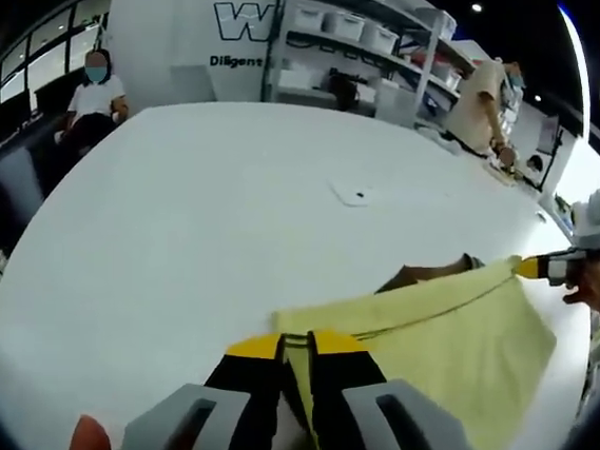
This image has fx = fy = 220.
Along the viewing direction, how far away is the yellow garment seen at x=445, y=333? In m, please. Number only. 0.138
Assess if the point at x=414, y=383 is at a larger distance from the camera than the point at x=175, y=173. Reply YES or NO. NO.
Does the point at x=223, y=223 appear closer to the camera than the point at x=336, y=353 in this picture? Reply YES or NO. NO.
What's the range from the camera to the point at x=199, y=152? In m, please. Number only. 0.315
Give me the depth of the point at x=455, y=360. In m, please. Number only. 0.120
Estimate the camera's range to the point at x=375, y=256. In m, please. Number only. 0.205
